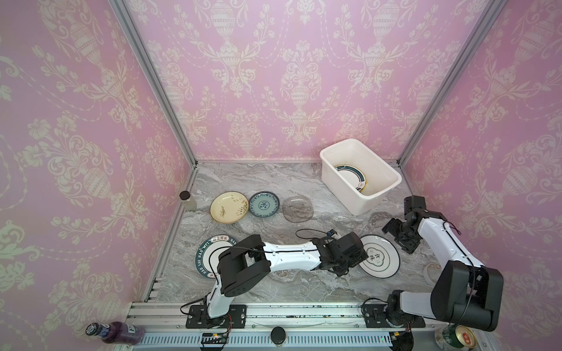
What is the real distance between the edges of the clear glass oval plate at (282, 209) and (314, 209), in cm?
15.3
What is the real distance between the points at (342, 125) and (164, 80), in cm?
82.3
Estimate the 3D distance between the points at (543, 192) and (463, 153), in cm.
30.0
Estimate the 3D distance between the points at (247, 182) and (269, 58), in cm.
58.7
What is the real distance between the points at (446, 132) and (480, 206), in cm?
34.7
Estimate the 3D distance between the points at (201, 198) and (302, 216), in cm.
51.0
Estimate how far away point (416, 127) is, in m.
1.093
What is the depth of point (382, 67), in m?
0.872
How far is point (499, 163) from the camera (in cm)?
70.7
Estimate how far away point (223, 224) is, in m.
0.992
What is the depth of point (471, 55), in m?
0.803
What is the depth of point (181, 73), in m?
0.896
